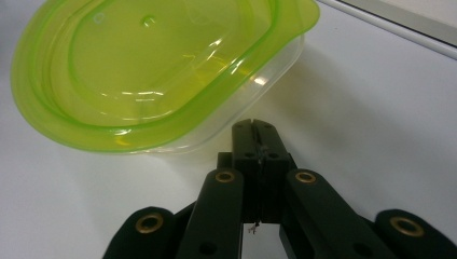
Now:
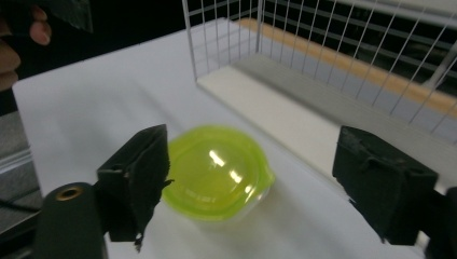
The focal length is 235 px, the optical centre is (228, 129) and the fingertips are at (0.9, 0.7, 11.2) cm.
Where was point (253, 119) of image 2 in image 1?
out of view
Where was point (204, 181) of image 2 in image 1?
[139, 59]
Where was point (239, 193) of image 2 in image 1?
[214, 70]
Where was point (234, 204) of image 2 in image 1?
[199, 97]
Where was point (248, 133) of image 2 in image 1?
out of view
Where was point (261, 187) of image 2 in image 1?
[268, 49]
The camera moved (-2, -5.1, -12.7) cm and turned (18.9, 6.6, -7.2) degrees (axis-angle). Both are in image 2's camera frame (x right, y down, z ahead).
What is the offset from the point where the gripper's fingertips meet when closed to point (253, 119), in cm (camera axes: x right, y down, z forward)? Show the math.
Match in image 1: out of view, so can't triangulate
Depth by eye ≈ 33.8 cm
Right of the camera = (x - centre x) * depth / focal length = (253 - 228) * 33.8 / 235 = 3.6 cm
Down from the camera = (y - centre y) * depth / focal length = (119 - 129) * 33.8 / 235 = -1.4 cm
Offset = (right, down, depth) - fingertips = (3.6, -1.4, 33.8) - (0.9, 0.7, 11.2) = (2.7, -2.1, 22.6) cm
Between the fingers? no
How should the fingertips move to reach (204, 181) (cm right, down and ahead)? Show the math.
Match in image 1: (139, 59)
Lens distortion: small
Without the rotation = (139, 59) rotated by (-18.9, -6.6, 7.2) degrees = (117, 125)
Shift in x = 117 - 204 = -87 px
Pixels from centre = 117 - 228 = -111 px
Depth = (focal length * move right - pixels from centre * move ahead) / shift = (235 * (-2) - (-111) * (-12.7)) / (-87) = (-470 - 1409.7) / (-87) = -1879.7 / (-87) = 21.6 cm
Right of the camera = (x - centre x) * depth / focal length = (204 - 228) * 21.6 / 235 = -2.2 cm
Down from the camera = (y - centre y) * depth / focal length = (181 - 129) * 21.6 / 235 = 4.8 cm
Offset = (right, down, depth) - fingertips = (-2.2, 4.8, 21.6) - (0.9, 0.7, 11.2) = (-3.1, 4.1, 10.4) cm
Between the fingers? no
